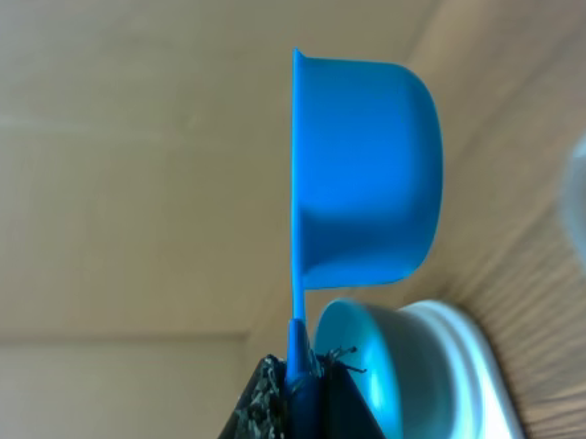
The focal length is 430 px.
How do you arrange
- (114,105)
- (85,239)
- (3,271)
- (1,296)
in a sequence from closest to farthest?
(114,105)
(85,239)
(3,271)
(1,296)

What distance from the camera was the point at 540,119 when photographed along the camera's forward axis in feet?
1.02

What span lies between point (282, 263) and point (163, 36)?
1.664 ft

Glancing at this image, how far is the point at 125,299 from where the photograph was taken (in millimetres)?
891

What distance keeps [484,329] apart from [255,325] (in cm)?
77.5

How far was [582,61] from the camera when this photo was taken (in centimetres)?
28.2

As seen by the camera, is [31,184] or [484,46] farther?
[31,184]

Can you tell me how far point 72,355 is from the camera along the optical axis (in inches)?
39.64

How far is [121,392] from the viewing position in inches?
39.15

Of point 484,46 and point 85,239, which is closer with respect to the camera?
point 484,46

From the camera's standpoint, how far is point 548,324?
0.30 metres

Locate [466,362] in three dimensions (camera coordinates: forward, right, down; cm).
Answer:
(33.1, 13.8, 11.4)

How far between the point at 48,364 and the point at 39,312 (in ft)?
0.56

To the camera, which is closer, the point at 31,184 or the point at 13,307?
the point at 31,184

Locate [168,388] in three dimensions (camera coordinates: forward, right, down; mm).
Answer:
(1027, -293, 400)

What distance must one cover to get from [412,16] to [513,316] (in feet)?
1.05

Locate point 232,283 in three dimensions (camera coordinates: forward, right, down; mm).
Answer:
(894, -124, 133)

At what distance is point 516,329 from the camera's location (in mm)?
323

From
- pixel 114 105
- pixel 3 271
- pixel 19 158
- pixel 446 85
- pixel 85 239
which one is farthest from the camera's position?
pixel 3 271

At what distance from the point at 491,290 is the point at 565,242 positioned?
7.9cm

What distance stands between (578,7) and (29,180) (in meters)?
0.62

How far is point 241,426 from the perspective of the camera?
6.5cm

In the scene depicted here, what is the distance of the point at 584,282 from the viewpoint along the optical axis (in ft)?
0.90
